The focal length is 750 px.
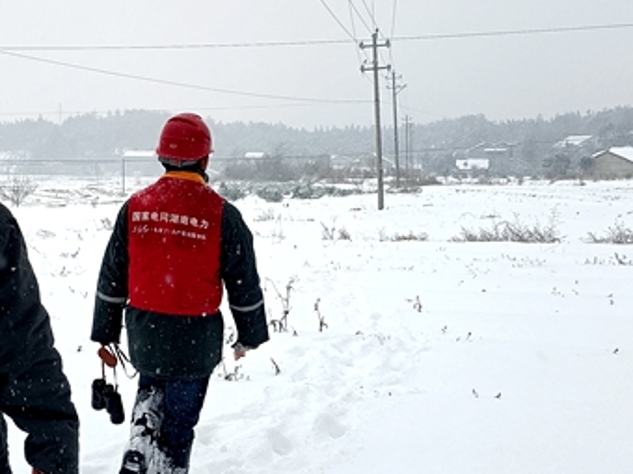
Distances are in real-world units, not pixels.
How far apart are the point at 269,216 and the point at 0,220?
25326mm

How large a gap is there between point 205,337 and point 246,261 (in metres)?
0.46

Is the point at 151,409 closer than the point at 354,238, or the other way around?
the point at 151,409

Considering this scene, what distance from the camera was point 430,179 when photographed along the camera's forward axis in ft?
230

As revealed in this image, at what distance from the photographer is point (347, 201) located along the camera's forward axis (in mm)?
35317

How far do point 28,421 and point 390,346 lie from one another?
572cm

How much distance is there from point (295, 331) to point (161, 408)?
4.24m

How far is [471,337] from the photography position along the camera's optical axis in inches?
303

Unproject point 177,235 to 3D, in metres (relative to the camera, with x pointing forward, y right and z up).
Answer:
(3.76, -0.70, 0.01)

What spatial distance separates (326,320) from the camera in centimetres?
879

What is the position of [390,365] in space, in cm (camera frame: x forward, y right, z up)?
(674, 63, -114)

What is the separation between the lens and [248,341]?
3994 mm

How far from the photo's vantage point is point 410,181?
60087mm

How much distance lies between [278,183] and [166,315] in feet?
187

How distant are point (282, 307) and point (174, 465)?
5.99 m

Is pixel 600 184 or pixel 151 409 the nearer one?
pixel 151 409

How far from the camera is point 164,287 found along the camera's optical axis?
3734mm

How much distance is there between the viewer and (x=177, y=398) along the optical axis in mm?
3756

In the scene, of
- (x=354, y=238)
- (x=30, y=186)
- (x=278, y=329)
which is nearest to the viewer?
(x=278, y=329)

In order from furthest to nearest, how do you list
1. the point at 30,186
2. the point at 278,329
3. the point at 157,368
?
1. the point at 30,186
2. the point at 278,329
3. the point at 157,368

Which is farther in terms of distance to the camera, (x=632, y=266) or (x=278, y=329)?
(x=632, y=266)

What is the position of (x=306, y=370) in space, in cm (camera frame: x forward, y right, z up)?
(645, -9, -115)

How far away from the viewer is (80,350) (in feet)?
22.5
